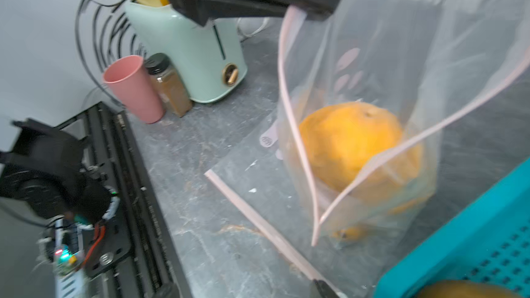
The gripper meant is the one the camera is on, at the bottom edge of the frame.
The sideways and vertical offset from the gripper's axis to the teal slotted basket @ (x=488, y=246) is 25.7 centimeters right and 7.4 centimeters down.
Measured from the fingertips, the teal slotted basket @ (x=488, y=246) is 28.6 centimeters away.
